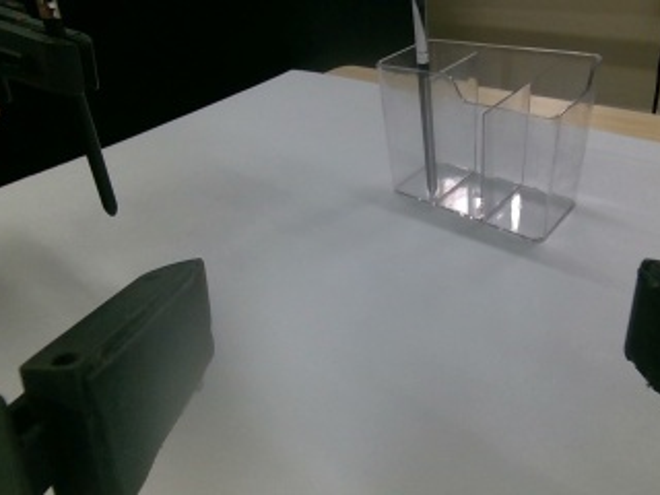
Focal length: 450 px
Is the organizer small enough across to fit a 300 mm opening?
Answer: yes
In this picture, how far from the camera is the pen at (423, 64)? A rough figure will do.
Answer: ~279 mm
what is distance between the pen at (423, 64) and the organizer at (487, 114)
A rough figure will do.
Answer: ~57 mm
